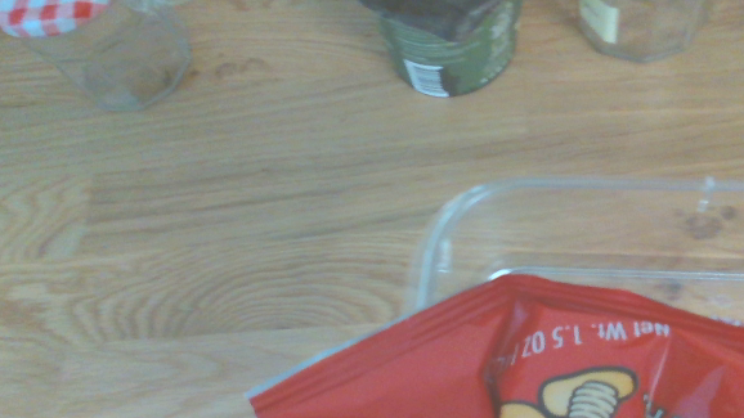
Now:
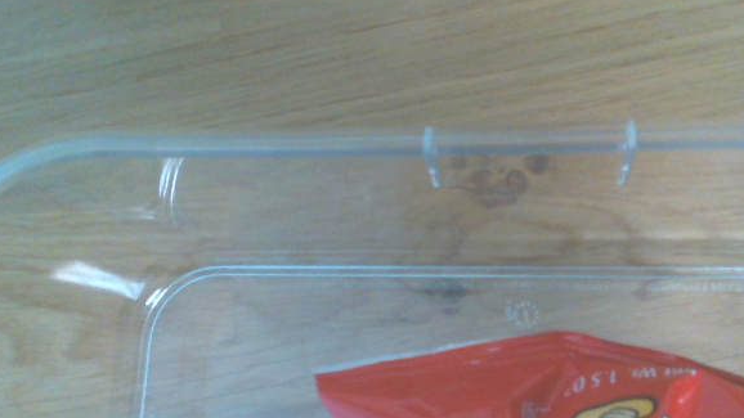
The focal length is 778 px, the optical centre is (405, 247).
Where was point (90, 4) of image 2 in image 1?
[445, 114]
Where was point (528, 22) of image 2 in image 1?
[720, 134]
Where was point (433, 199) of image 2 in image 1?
[661, 234]
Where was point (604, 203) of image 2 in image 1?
out of view
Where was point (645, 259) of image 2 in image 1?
out of view
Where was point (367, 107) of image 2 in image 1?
[618, 179]
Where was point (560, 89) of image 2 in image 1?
[741, 173]
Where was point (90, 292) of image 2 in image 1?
[445, 278]
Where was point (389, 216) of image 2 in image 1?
[633, 242]
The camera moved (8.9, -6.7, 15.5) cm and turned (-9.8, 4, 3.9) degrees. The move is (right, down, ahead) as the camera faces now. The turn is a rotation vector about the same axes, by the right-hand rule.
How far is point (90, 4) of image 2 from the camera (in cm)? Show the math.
In image 1: (445, 114)
Lens distortion: small
Without the rotation = (445, 114) rotated by (9.8, -4, -3.9) degrees = (377, -29)
Shift in x = 377 - 90 = 287 px
Pixels from centre = 377 - 405 = -28 px
Depth = (focal length * move right - pixels from centre * move ahead) / shift = (778 * 8.9 - (-28) * 15.5) / 287 = (6924.2 - (-434)) / 287 = 7358.2 / 287 = 25.6 cm
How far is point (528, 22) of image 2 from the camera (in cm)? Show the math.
In image 1: (720, 134)
Lens distortion: small
Without the rotation = (720, 134) rotated by (9.8, -4, -3.9) degrees = (657, -22)
Shift in x = 657 - 528 = 129 px
Pixels from centre = 657 - 405 = 252 px
Depth = (focal length * move right - pixels from centre * move ahead) / shift = (778 * 8.9 - 252 * 15.5) / 129 = (6924.2 - 3906) / 129 = 3018.2 / 129 = 23.4 cm
